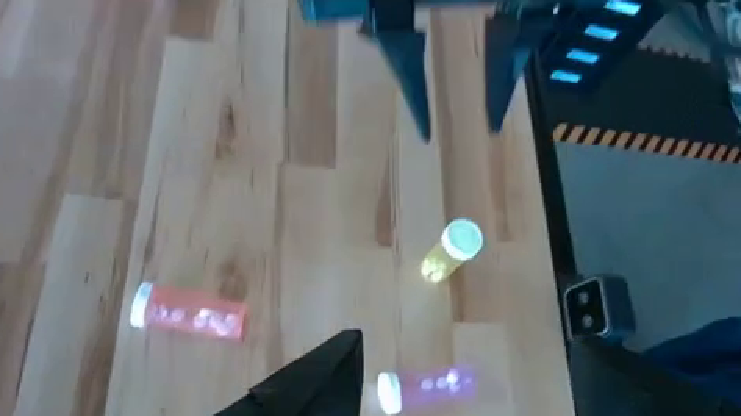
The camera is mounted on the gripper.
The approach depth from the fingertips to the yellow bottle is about 22.1 cm.
